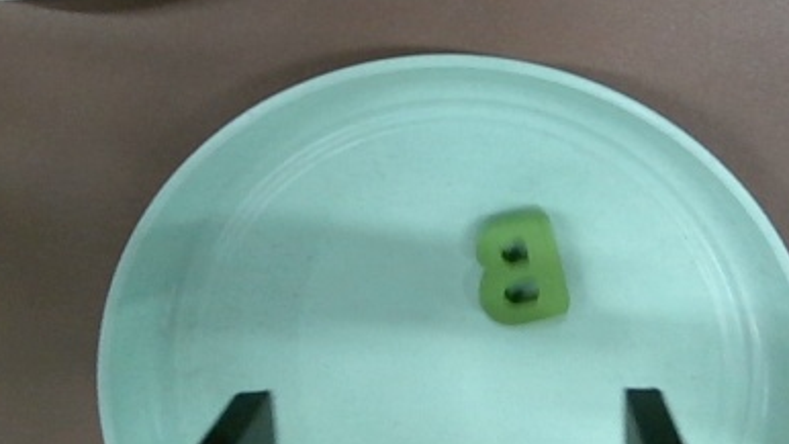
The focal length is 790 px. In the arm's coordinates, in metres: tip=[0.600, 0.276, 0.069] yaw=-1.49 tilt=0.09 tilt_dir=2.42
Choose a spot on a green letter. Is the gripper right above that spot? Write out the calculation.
Green letter: at (522, 267)
Spot straight below the gripper: (476, 295)
Error right in the picture ≈ 0.014 m
Error up in the picture ≈ 0.011 m
Picture right, in the arm's axes = (cos(yaw), sin(yaw)) = (cos(-1.49), sin(-1.49)) = (0.081, -0.997)
Picture up, in the arm's axes = (-sin(yaw), cos(yaw)) = (0.997, 0.081)
Move = error right × picture right + error up × picture up = 0.014 × (0.081, -0.997) + 0.011 × (0.997, 0.081) = (0.012, -0.013) m
Goal = tip + move = (0.600, 0.276) + (0.012, -0.013) = (0.612, 0.263) m
Length of the move = √(0.012² + (-0.013)²) = 0.018 m
Lined up (within 0.02 m)? 0.018 < 0.02, so yes
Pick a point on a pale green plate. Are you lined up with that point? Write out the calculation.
Pale green plate: at (254, 309)
Spot straight below the gripper: (476, 295)
Error right in the picture ≈ -0.064 m
Error up in the picture ≈ -0.005 m
Picture right, in the arm's axes = (cos(yaw), sin(yaw)) = (cos(-1.49), sin(-1.49)) = (0.081, -0.997)
Picture up, in the arm's axes = (-sin(yaw), cos(yaw)) = (0.997, 0.081)
Move = error right × picture right + error up × picture up = -0.064 × (0.081, -0.997) + (-0.005) × (0.997, 0.081) = (-0.010, 0.063) m
Goal = tip + move = (0.600, 0.276) + (-0.010, 0.063) = (0.590, 0.339) m
Length of the move = √((-0.010)² + 0.063²) = 0.064 m
Lined up (within 0.02 m)? 0.064 ≥ 0.02, so no
